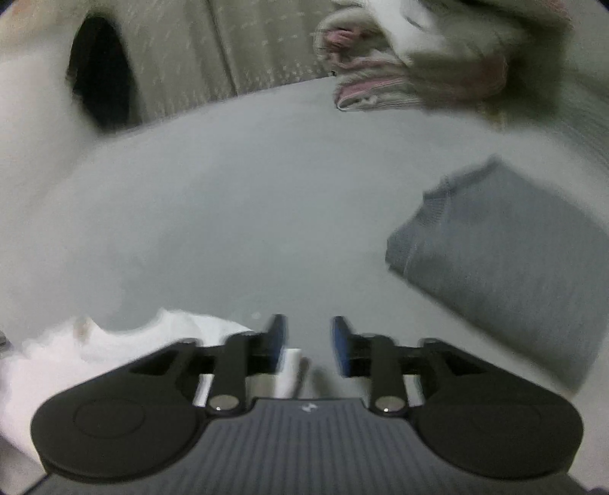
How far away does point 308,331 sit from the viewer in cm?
21.1

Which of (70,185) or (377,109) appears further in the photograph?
(70,185)

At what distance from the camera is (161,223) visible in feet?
1.24

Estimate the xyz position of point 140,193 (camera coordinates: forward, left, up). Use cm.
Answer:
(49.1, 33.6, 11.9)

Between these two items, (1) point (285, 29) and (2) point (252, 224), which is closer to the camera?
(2) point (252, 224)

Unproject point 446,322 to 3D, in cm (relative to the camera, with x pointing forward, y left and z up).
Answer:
(19.2, -10.5, -5.3)

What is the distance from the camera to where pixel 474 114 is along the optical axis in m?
0.49

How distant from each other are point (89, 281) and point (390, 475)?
42.7 centimetres

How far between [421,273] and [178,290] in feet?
0.76

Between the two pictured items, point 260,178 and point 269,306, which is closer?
point 269,306

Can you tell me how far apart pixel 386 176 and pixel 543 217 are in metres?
0.21

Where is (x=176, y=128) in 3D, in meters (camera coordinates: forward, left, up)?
(0.877, 0.476, 0.450)

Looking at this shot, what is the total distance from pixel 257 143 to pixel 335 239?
13.91 inches

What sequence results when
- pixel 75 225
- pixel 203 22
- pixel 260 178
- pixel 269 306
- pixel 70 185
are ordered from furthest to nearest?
pixel 203 22
pixel 70 185
pixel 75 225
pixel 260 178
pixel 269 306

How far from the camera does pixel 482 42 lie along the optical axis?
1.246 feet

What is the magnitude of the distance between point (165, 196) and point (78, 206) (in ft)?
1.24

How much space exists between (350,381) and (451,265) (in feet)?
0.36

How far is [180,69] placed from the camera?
1.69m

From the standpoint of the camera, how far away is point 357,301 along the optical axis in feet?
0.73

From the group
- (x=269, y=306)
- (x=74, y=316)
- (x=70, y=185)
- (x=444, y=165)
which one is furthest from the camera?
(x=70, y=185)

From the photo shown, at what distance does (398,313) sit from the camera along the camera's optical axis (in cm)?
20.7

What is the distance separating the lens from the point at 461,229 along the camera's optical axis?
20.4 cm

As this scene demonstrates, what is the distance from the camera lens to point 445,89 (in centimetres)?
52.5
